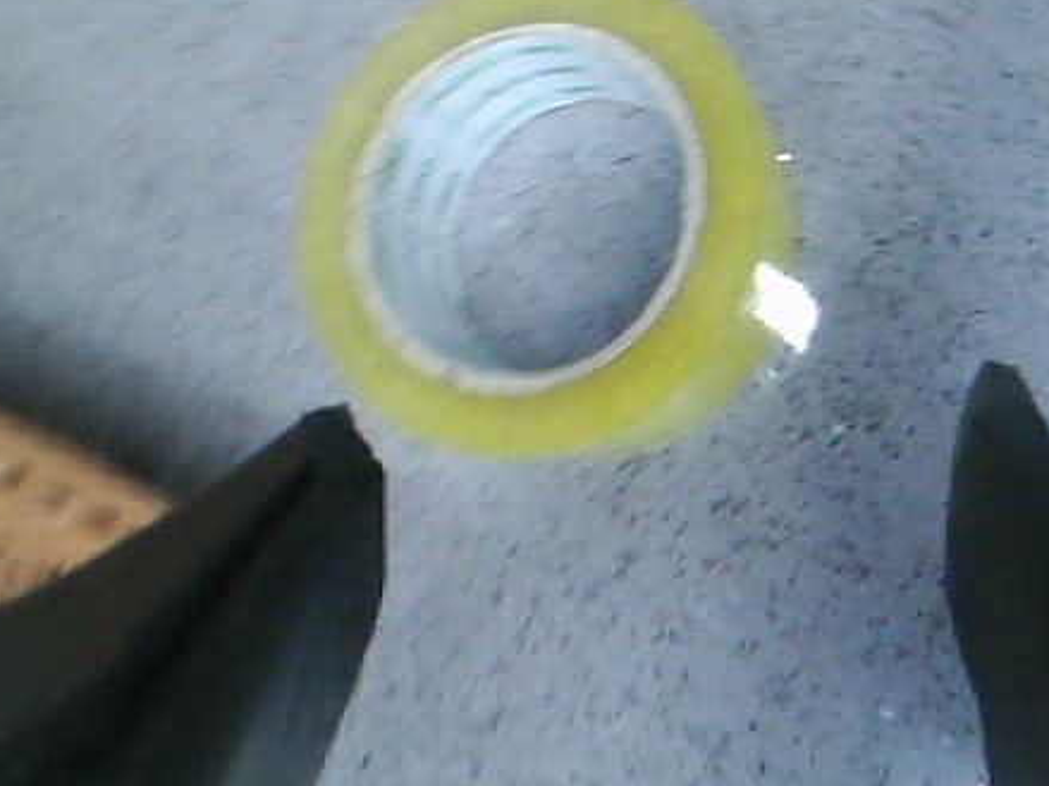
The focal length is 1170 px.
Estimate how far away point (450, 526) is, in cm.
29.6
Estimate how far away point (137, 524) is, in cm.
24.3
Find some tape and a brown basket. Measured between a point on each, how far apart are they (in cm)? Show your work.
Tape: pixel (526, 41), depth ≈ 26.6 cm
Brown basket: pixel (22, 505), depth ≈ 25.0 cm
Gap across the image ≈ 14.5 cm
Depth gap = 26.6 - 25.0 = 1.6 cm
Distance = √(gap across the image² + depth gap²) = √(14.5² + 1.6²) = 14.6 cm
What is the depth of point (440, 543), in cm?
29.5
